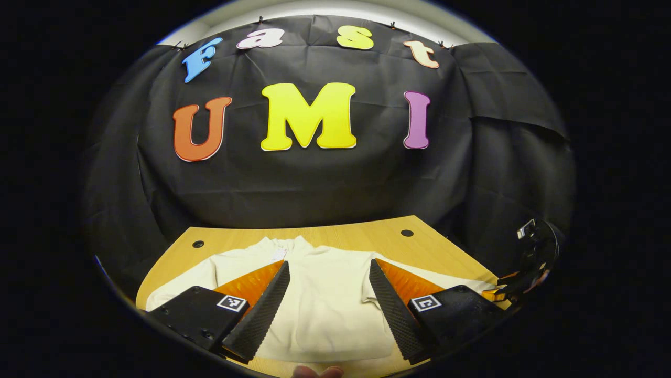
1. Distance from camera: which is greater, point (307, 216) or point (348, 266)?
point (307, 216)
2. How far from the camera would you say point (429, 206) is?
about 755 mm
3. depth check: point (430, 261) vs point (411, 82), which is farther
point (411, 82)
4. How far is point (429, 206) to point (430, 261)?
about 424 mm
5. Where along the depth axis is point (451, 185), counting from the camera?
about 726 mm
